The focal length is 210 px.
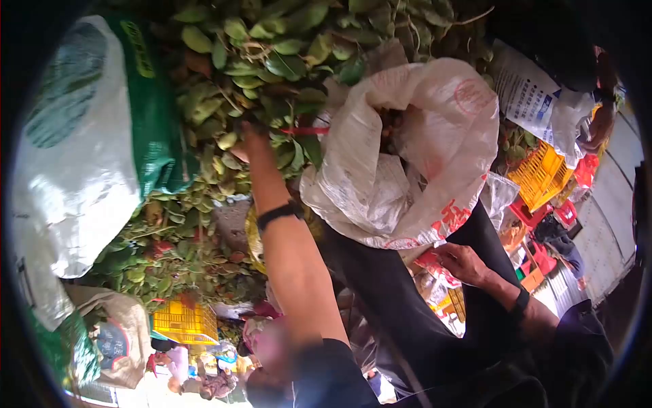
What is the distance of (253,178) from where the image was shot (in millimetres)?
317

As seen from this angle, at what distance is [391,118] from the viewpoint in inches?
15.85

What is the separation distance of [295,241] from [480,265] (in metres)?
0.344

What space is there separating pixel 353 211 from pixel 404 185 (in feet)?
0.411

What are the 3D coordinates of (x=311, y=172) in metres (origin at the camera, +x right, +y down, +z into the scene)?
(-0.043, -0.086, 0.429)

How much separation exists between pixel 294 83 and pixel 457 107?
0.955ft

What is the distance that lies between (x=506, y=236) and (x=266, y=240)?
257.7 cm

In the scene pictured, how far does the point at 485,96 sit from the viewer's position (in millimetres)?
227

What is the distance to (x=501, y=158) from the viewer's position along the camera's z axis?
0.557m

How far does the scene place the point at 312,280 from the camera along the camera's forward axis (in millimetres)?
243

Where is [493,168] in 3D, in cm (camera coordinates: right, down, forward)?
(61.2, -17.1, 60.0)

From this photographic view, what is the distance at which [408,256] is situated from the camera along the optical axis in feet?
4.315

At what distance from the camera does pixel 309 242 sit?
27.6cm

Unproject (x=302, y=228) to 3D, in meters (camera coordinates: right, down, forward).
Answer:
(-0.040, 0.019, 0.284)

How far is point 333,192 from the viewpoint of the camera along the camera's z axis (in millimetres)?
339

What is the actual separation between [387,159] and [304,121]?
0.190m

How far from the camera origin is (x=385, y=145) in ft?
1.479
